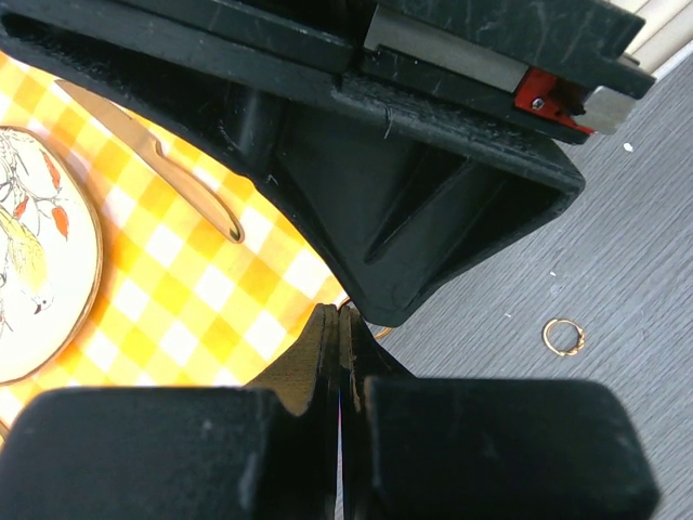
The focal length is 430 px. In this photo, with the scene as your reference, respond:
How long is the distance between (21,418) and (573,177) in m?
0.09

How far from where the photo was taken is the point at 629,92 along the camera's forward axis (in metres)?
0.07

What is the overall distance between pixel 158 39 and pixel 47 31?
0.68 inches

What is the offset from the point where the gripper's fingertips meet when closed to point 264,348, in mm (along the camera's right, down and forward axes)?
(-52, 39, 134)

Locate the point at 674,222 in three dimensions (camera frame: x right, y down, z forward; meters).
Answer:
(0.177, -0.021, 0.228)

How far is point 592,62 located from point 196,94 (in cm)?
6.4

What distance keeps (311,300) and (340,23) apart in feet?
0.72

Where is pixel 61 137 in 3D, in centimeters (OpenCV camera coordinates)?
(-23.0, -10.1, 33.8)

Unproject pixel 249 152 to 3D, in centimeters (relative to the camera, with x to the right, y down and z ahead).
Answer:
(-1.8, -2.0, 7.8)

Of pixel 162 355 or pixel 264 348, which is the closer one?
pixel 264 348

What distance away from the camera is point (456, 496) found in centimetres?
2.9

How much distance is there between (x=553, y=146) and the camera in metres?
0.08

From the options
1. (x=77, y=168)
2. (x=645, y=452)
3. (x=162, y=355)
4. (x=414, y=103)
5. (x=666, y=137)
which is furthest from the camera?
(x=77, y=168)

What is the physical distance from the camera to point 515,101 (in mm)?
71

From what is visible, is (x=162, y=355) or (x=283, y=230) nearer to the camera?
(x=283, y=230)

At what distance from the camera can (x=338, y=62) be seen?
0.207 feet

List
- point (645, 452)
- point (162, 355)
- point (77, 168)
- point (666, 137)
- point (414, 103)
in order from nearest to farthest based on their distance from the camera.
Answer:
1. point (645, 452)
2. point (414, 103)
3. point (666, 137)
4. point (162, 355)
5. point (77, 168)

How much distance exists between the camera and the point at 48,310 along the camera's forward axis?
1.091 feet

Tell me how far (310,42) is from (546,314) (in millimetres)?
228

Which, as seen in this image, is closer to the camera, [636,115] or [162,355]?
[636,115]

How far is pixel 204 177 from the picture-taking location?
30.4 cm

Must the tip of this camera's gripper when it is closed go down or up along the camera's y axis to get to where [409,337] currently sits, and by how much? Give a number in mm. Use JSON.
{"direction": "down", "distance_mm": 29}

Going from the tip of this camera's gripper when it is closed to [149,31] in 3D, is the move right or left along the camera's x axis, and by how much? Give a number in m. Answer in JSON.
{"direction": "left", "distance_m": 0.024}

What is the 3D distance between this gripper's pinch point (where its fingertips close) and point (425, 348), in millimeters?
130

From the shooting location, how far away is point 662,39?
0.22 m

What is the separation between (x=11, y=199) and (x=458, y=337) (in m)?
0.37

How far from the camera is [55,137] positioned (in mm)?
340
